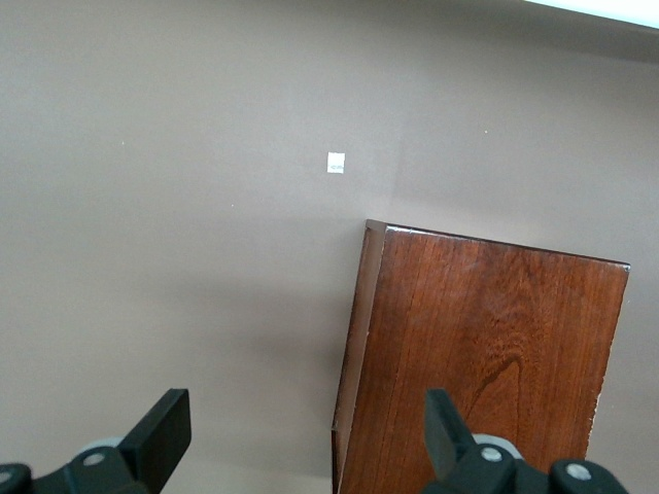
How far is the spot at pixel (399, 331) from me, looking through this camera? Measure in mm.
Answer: roughly 406 mm
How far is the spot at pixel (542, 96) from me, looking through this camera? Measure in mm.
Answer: roughly 589 mm
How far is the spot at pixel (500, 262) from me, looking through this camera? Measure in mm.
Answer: roughly 402 mm
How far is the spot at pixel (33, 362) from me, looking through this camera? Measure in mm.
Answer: roughly 611 mm
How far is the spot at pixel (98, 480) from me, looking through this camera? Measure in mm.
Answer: roughly 99 mm
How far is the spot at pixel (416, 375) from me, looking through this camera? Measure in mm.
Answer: roughly 411 mm
